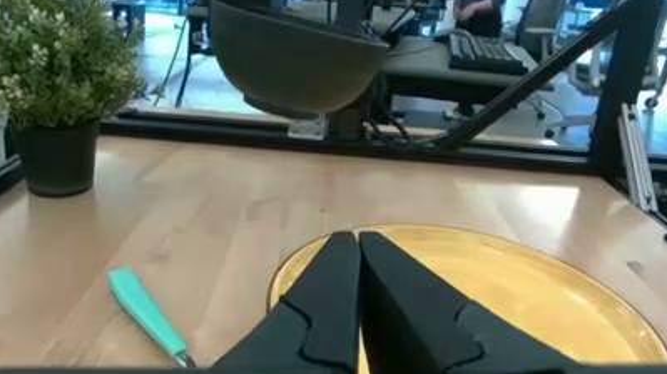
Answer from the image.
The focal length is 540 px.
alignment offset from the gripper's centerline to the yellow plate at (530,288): right by 0.168 metres, then down by 0.188 metres
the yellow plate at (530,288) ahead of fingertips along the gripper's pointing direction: 0.283 metres
